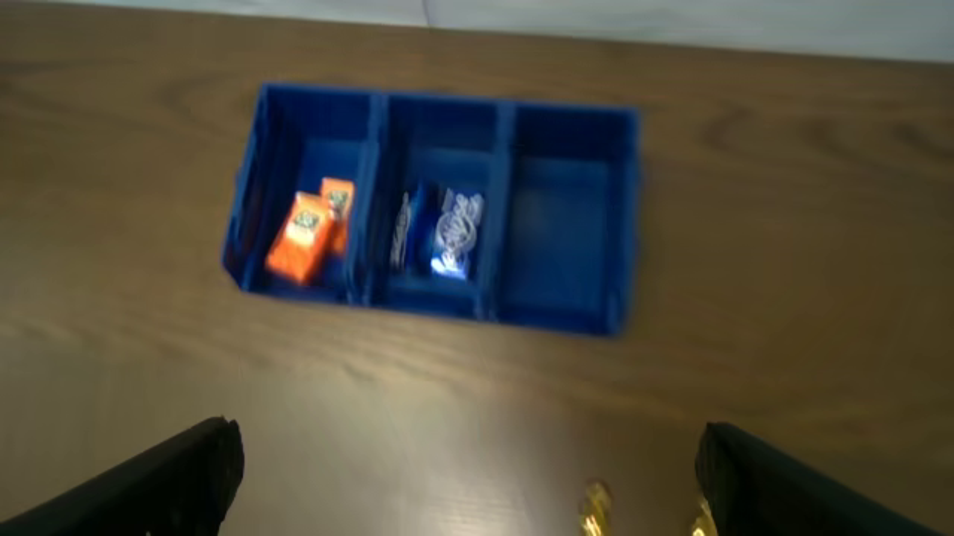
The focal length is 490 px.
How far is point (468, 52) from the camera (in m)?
0.469
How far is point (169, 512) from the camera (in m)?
0.076
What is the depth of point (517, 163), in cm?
43.3
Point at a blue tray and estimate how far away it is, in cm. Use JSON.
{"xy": [544, 155], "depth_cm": 43.1}
